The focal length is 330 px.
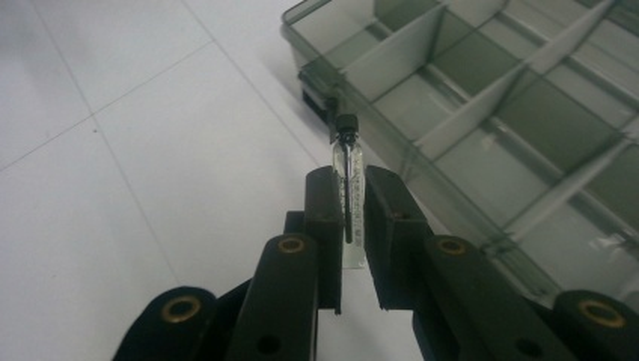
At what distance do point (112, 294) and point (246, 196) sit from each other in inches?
3.24

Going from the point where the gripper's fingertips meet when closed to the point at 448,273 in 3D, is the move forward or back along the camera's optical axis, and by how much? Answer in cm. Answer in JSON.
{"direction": "back", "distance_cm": 5.1}

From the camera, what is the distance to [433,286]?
0.206 feet

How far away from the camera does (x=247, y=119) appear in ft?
0.634

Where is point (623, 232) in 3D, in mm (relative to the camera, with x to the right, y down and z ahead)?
(137, 24, 146)

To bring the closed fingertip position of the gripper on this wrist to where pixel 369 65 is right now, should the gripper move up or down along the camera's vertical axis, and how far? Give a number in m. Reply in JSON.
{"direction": "up", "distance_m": 0.062}

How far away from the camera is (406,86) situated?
18.9 centimetres

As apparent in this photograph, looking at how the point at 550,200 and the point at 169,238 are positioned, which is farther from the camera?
the point at 169,238

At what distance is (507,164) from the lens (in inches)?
6.50

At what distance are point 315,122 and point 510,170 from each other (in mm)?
105

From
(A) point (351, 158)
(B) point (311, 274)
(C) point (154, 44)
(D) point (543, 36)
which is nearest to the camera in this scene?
(B) point (311, 274)

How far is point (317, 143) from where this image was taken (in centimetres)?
18.3

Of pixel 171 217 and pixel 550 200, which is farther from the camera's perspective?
pixel 171 217

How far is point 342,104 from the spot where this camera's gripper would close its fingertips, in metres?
0.065

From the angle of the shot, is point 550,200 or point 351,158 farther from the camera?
point 550,200

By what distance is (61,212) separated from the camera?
183 millimetres

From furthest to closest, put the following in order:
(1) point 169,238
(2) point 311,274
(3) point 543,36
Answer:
(3) point 543,36 → (1) point 169,238 → (2) point 311,274

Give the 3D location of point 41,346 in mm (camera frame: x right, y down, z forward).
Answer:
(-134, 80, 157)

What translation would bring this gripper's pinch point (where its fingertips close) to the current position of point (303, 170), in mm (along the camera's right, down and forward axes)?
(-17, -12, 65)

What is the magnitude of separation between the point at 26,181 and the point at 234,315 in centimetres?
20.6

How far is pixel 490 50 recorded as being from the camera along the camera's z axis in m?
0.149

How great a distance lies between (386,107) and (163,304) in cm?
15.7

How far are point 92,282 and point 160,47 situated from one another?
0.154 m

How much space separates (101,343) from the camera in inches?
6.10

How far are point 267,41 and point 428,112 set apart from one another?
11.4cm

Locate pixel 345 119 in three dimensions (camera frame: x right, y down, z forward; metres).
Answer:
(0.008, -0.018, 0.100)

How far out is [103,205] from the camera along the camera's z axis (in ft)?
0.598
